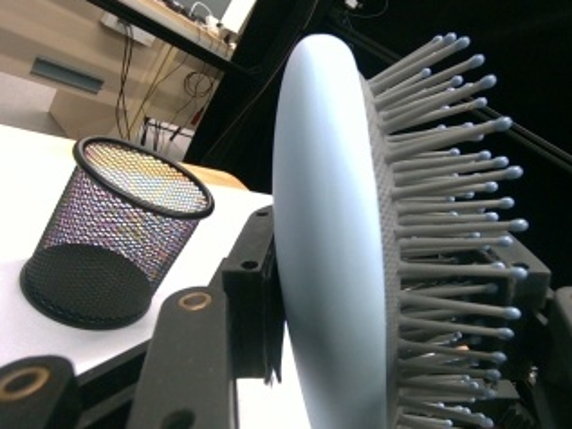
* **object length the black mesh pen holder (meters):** 0.124
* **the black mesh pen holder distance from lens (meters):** 0.219
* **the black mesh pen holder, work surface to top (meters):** 0.098
